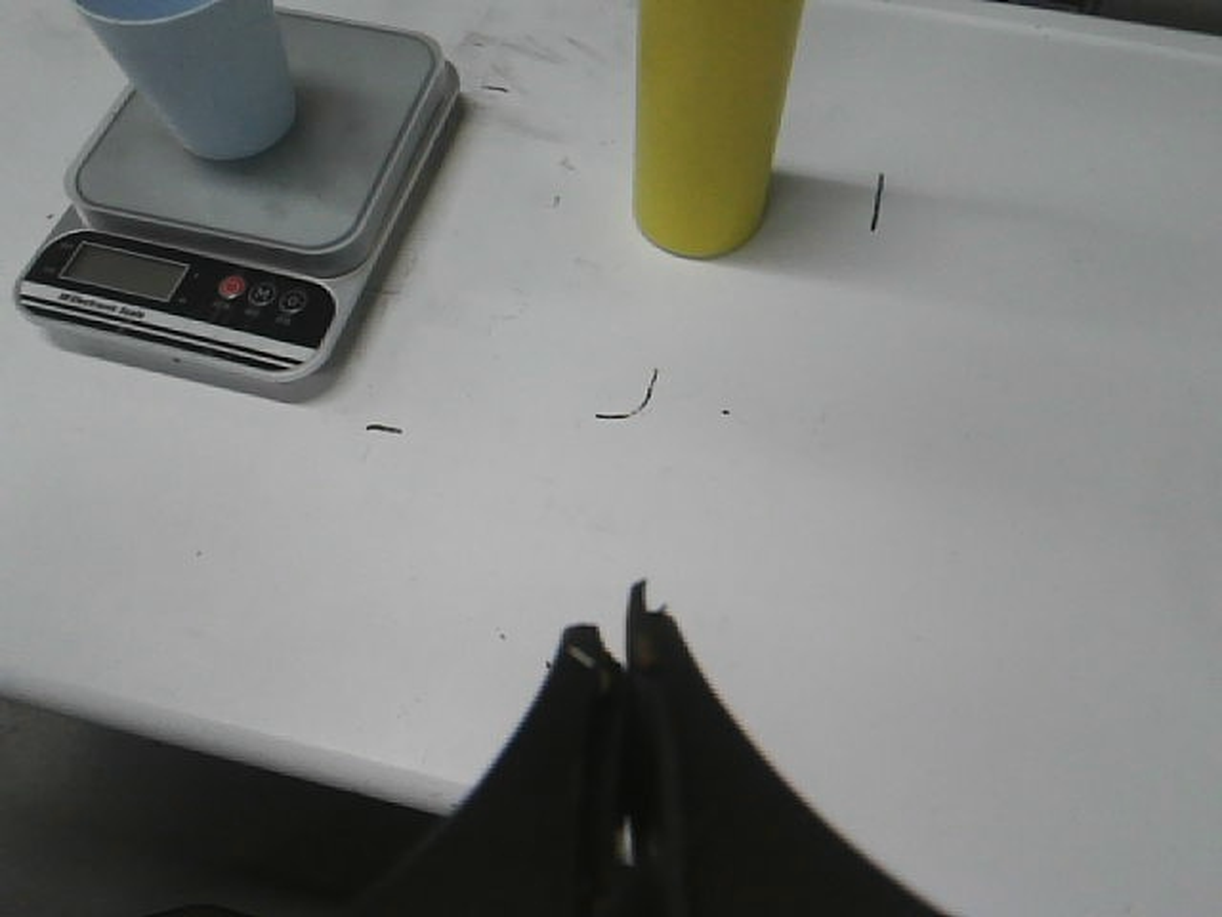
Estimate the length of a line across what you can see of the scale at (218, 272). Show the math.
True span ≈ 14.8 cm
Edges: (100, 126), (386, 253)
Span in the image = sqrt((386 - 100)^2 + (253 - 126)^2) = 313 px
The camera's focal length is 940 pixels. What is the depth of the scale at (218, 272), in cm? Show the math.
Distance = focal length * true span / span in the image = 940 * 14.8 / 313 = 44.4 cm
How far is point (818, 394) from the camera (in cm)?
41.2
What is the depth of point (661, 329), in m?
0.430
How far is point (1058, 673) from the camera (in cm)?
35.1
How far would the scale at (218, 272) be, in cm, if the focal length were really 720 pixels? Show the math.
Distance = focal length * true span / span in the image = 720 * 14.8 / 313 = 34.0 cm
